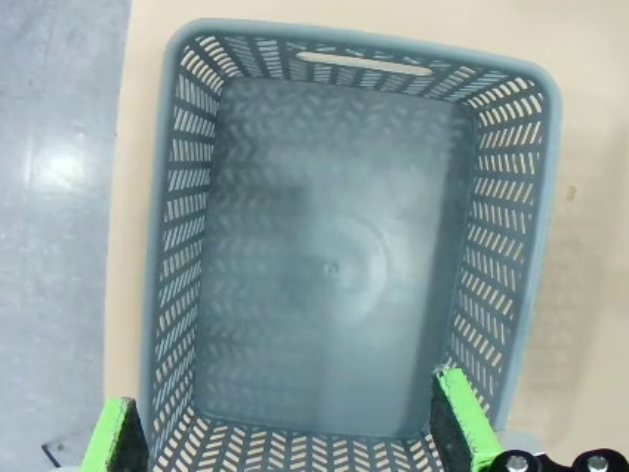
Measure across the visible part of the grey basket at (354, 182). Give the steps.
True size ≈ 22.0 cm
Opposite edges: (149, 262), (532, 301)
Size in pixels = √((532 - 149)² + (301 - 262)²) = 385 px
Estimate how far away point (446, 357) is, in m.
0.41
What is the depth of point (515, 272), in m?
0.30
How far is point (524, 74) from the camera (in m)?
0.27
